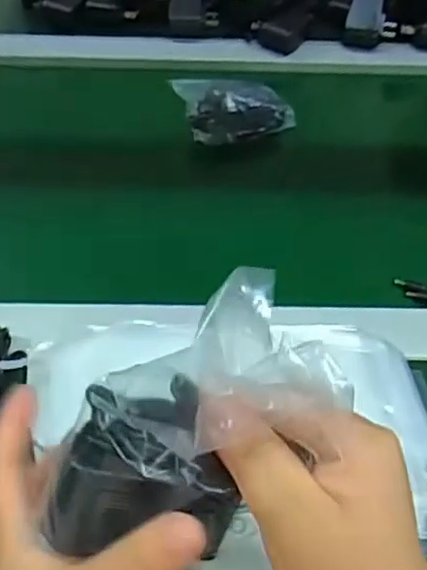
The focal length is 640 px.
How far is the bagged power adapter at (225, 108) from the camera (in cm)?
67.2
